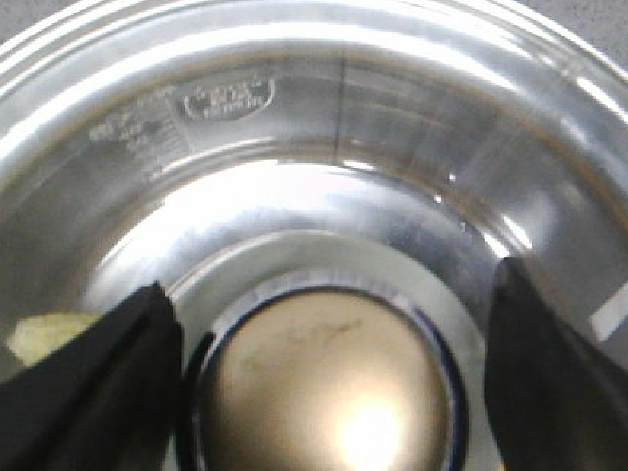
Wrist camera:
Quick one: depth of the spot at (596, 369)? The spot at (596, 369) sits about 88 millimetres away.
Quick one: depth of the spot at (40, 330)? The spot at (40, 330) sits about 220 millimetres away.
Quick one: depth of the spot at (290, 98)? The spot at (290, 98) sits about 220 millimetres away.
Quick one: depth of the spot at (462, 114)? The spot at (462, 114) sits about 208 millimetres away.
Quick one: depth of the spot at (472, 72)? The spot at (472, 72) sits about 198 millimetres away.
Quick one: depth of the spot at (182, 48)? The spot at (182, 48) sits about 198 millimetres away.
